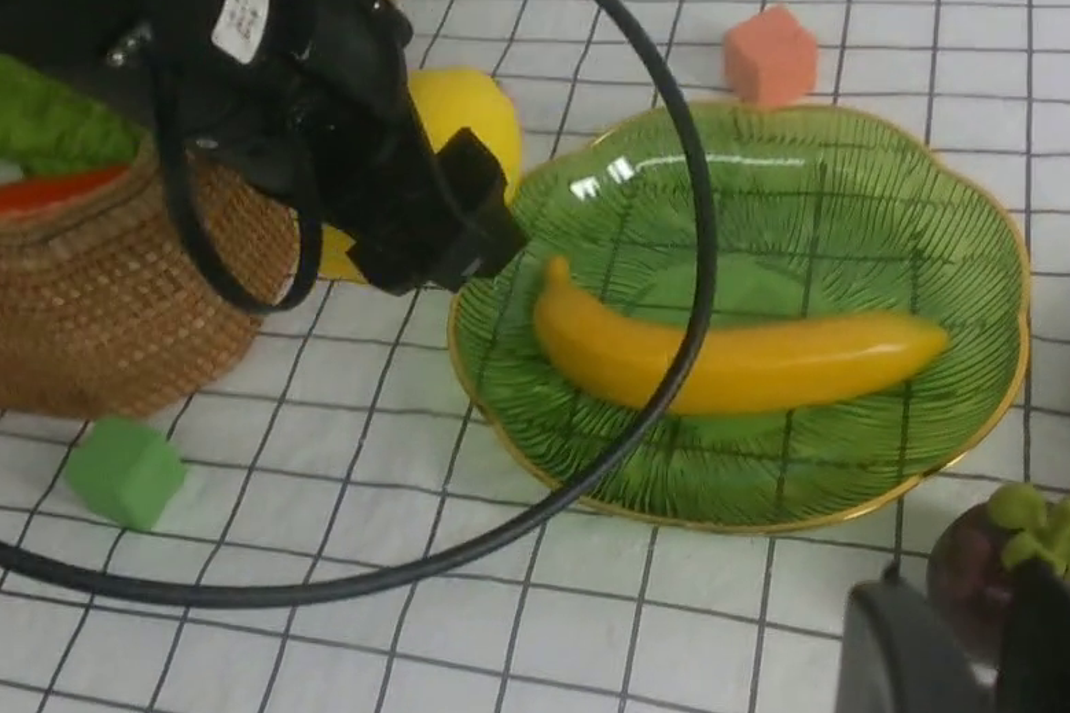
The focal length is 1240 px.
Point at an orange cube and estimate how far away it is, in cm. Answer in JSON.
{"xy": [768, 46], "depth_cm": 67.3}
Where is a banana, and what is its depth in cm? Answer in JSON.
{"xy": [811, 361], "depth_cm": 52.8}
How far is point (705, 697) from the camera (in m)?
0.485
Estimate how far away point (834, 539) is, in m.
0.516
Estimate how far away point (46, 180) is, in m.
0.650
